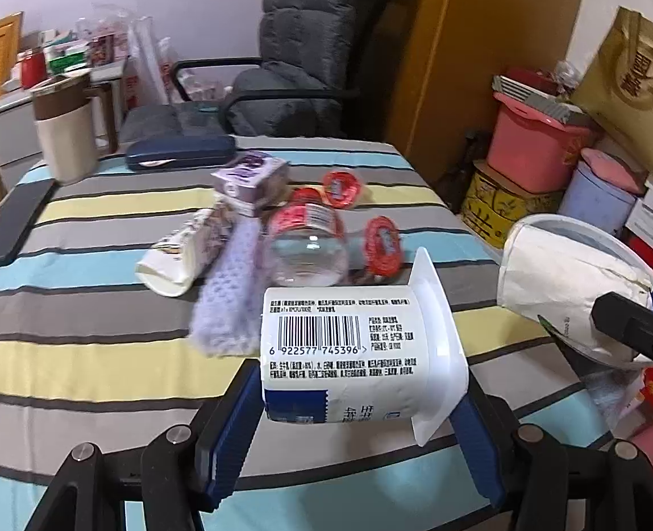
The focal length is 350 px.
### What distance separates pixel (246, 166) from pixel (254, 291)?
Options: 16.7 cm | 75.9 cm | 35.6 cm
16.7 cm

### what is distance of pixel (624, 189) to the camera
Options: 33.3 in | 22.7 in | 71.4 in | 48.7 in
22.7 in

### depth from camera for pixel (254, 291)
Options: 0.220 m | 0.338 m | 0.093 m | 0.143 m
0.220 m

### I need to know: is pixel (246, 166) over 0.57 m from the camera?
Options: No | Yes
No

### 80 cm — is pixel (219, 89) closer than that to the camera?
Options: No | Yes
No

